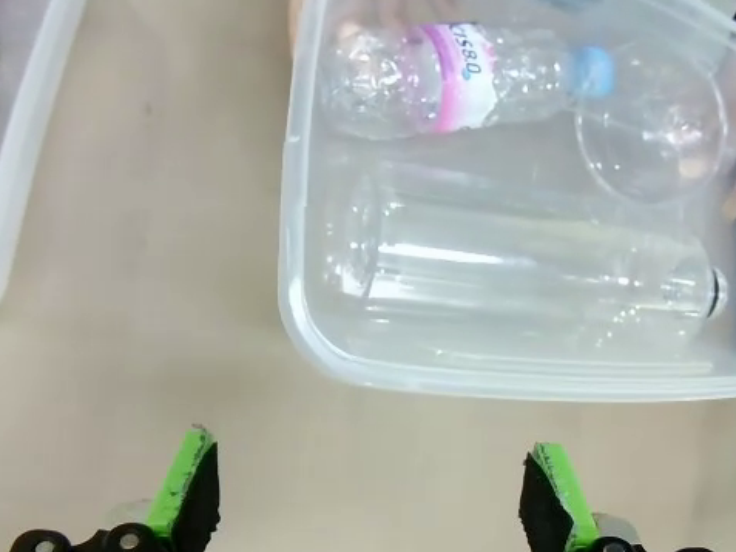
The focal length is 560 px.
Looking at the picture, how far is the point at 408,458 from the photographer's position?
394 millimetres

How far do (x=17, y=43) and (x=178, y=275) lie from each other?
0.718ft

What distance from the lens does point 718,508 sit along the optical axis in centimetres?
49.1

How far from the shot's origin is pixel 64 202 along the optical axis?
0.338m

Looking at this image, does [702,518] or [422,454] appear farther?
[702,518]

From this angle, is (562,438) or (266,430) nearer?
(266,430)

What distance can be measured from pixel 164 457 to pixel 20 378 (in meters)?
0.114

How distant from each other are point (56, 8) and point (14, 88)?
0.230ft

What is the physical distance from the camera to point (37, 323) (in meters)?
0.328

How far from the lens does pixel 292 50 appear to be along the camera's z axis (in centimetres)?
39.1

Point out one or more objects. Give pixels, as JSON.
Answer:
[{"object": "bottle basket", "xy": [496, 376]}]

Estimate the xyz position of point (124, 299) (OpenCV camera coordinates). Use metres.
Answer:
(-0.161, 0.014, 0.346)

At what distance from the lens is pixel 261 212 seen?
375 millimetres

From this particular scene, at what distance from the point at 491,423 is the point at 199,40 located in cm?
36.0

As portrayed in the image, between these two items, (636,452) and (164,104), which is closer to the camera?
(164,104)

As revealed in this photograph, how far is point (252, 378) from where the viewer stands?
367 millimetres

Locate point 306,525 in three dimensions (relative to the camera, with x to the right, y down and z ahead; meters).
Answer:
(-0.043, 0.178, 0.371)

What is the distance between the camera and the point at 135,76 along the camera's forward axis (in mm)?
356
